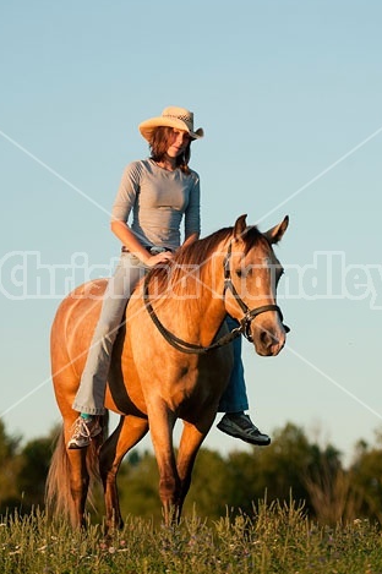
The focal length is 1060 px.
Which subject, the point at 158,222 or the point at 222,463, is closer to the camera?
the point at 158,222

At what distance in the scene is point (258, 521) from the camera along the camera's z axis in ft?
27.5

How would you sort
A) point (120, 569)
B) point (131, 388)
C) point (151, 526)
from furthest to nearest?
1. point (131, 388)
2. point (151, 526)
3. point (120, 569)

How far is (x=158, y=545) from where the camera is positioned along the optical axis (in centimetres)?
788

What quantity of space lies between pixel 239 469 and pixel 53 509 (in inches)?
2722

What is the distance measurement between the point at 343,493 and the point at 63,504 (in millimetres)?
61782

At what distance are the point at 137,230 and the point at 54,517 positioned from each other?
2982 millimetres

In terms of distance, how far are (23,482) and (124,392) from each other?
6380 centimetres

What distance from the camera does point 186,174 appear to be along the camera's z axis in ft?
34.3

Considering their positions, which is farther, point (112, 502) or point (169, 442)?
point (112, 502)

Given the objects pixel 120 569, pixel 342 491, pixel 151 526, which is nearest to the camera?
pixel 120 569

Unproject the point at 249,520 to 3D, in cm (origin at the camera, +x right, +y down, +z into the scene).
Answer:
(46, 184, 837)

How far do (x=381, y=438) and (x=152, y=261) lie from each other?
234 feet

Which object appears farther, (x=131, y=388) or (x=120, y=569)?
(x=131, y=388)

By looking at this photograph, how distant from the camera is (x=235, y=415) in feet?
33.6

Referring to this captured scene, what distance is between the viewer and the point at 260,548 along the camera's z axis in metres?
7.50

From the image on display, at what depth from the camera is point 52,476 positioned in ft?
39.0

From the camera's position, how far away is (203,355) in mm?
9602

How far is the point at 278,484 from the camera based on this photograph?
7907cm

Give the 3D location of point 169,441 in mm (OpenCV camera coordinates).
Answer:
(-192, 1380, 9509)

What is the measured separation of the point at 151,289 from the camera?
1005cm

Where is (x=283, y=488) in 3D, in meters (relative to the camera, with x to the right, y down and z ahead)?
(6.72, 14.69, 77.32)

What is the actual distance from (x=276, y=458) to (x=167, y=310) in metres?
70.7
